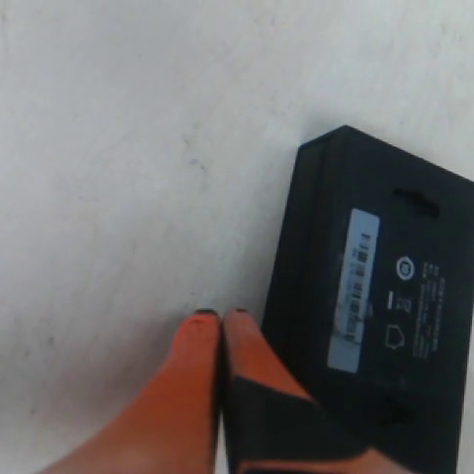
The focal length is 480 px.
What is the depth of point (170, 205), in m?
0.128
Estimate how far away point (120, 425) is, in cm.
7.0
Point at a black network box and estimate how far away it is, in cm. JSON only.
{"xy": [368, 315], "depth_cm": 12.1}
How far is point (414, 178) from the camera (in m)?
0.133
